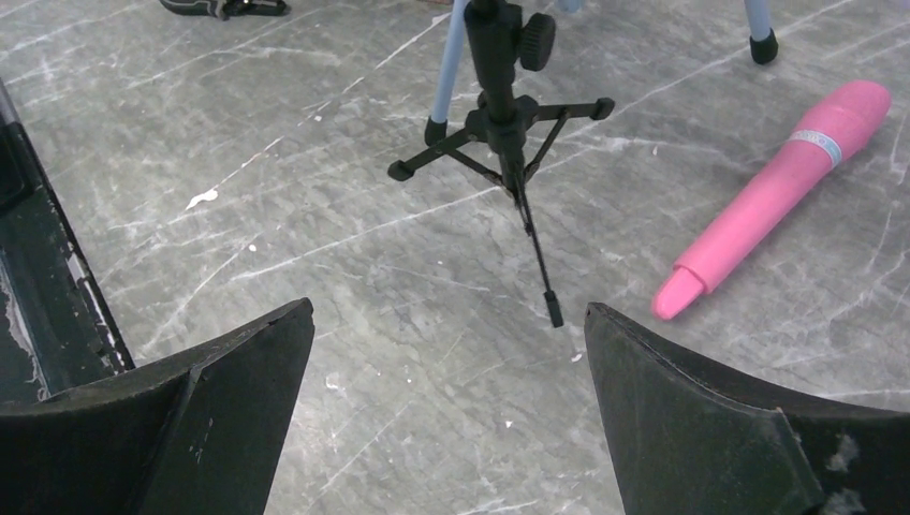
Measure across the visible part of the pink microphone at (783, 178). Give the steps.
Real span ≈ 23.2 cm
Endpoints: (653, 304), (881, 85)
Span in pixels = √((881 − 653)² + (304 − 85)²) = 316 px
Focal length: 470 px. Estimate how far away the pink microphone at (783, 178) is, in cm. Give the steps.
Distance = focal length × real span ÷ span in pixels = 470 × 23.2 ÷ 316 = 34.5 cm
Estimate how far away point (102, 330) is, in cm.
40.5
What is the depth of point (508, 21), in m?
0.186
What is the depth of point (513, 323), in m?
0.354
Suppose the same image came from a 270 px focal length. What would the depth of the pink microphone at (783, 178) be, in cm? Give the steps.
Distance = focal length × real span ÷ span in pixels = 270 × 23.2 ÷ 316 = 19.8 cm
